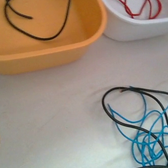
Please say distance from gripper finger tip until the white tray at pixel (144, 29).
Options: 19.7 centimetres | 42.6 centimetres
19.7 centimetres
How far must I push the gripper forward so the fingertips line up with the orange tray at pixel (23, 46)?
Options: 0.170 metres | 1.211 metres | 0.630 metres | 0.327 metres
0.170 metres
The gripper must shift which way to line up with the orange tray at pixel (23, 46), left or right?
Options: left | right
left
